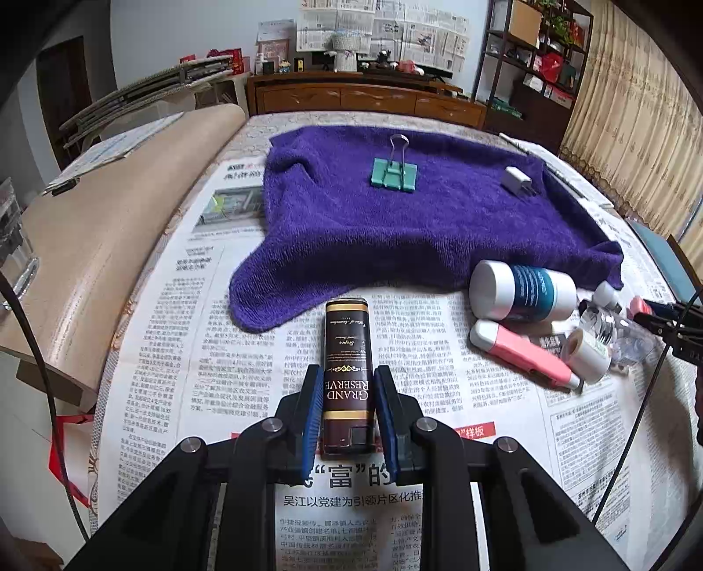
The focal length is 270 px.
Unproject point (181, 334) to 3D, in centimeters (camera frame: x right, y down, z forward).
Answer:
(-10.0, 1.7, 14.1)

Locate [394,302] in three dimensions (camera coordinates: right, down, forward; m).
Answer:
(0.028, -0.002, 0.163)

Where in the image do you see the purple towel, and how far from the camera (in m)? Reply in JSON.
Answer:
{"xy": [417, 220], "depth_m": 0.206}

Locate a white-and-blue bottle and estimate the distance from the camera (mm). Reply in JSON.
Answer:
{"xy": [522, 290], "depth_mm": 133}

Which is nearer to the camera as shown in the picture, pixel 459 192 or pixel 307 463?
pixel 307 463

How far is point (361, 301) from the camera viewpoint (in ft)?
0.459

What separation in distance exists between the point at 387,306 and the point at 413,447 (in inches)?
3.91

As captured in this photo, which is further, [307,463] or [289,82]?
[289,82]

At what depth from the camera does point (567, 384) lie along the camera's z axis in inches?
4.85

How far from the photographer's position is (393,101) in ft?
5.055

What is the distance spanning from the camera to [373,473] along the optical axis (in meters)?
0.106

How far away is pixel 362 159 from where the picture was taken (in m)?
0.261

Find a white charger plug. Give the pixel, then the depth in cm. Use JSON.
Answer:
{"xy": [518, 181], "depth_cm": 24.5}

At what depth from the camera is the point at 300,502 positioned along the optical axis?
0.315ft

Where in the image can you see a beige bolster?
(110, 245)

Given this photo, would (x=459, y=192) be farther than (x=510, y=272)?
Yes

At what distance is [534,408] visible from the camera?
0.405 ft

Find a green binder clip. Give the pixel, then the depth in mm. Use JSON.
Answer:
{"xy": [394, 173], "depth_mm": 229}

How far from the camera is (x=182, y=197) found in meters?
0.227

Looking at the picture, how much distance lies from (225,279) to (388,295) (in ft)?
0.351

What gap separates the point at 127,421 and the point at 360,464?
0.131m

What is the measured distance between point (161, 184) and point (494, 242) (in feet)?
0.937
